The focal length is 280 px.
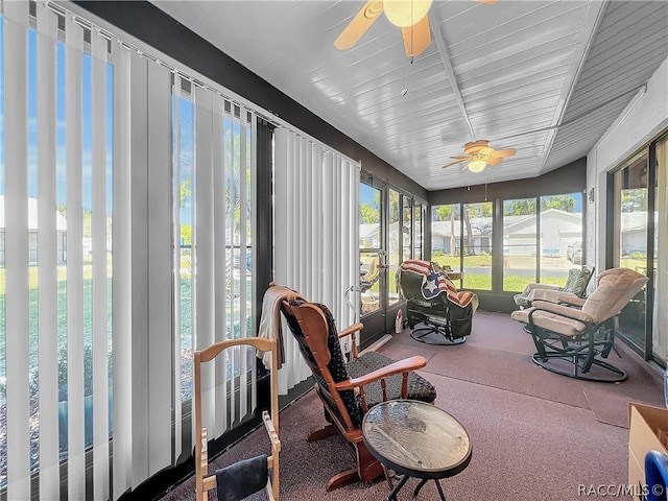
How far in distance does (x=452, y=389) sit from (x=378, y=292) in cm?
170

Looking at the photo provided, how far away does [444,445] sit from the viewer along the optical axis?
1.20 m

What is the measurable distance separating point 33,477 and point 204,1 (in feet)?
7.59

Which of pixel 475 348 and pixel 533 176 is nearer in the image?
pixel 475 348

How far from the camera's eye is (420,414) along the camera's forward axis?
1412 millimetres

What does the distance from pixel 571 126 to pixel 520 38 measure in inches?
89.0

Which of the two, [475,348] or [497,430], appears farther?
[475,348]

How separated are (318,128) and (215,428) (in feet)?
8.52

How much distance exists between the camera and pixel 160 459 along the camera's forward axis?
1478mm

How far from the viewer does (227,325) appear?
1851mm

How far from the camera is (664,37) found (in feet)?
6.57

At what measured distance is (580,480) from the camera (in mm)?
1576

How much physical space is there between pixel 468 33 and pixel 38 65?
218cm

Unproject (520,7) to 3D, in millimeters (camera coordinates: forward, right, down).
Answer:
(1562, 1031, -1342)

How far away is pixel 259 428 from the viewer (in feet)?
6.79

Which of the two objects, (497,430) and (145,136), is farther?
(497,430)

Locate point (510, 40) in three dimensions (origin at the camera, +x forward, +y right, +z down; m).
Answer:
(1.82, 1.14, -1.35)

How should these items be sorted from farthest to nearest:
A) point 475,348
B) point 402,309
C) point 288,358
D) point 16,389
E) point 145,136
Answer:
point 402,309 > point 475,348 > point 288,358 > point 145,136 > point 16,389

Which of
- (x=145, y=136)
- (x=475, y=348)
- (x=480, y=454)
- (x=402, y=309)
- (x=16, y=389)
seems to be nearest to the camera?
(x=16, y=389)

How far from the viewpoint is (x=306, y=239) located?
7.98 ft

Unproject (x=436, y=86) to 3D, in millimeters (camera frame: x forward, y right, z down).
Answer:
(2314, 842, -1347)

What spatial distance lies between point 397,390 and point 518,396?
1.51 m

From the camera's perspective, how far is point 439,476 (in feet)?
3.43
